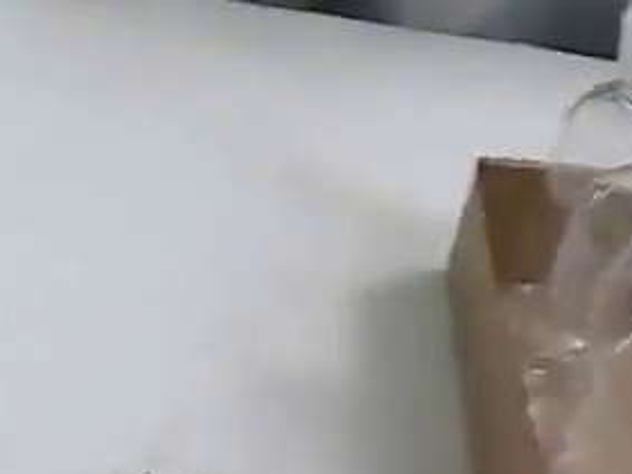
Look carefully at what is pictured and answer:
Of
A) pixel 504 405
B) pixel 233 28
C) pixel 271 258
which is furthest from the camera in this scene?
pixel 233 28

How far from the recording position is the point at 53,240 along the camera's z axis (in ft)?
1.197

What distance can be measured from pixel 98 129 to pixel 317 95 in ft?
0.325

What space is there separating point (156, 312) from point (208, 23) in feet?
0.643

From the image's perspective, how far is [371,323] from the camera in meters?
0.347

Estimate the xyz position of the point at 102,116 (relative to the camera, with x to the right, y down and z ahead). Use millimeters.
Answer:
(-90, -51, 425)

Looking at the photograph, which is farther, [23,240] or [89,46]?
[89,46]

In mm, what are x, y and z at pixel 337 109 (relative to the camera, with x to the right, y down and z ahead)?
(9, -55, 449)

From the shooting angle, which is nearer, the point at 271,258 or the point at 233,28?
the point at 271,258

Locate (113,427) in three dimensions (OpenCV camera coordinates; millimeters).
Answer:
(-62, 58, 305)

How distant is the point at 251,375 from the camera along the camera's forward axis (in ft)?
1.066

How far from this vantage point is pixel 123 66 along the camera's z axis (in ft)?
1.492

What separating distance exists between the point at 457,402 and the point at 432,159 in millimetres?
132

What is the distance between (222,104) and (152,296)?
0.398 ft

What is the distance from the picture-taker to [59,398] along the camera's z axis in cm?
31.1

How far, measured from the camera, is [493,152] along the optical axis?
431 mm

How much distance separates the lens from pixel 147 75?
1.483ft

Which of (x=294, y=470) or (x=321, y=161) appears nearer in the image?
(x=294, y=470)

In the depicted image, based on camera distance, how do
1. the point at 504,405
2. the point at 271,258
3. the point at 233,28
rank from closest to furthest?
the point at 504,405 < the point at 271,258 < the point at 233,28

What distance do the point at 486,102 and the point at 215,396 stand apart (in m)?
0.212

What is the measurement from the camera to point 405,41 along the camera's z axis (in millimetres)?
501

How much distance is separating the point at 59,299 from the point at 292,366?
0.275 feet

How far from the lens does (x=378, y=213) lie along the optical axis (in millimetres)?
394
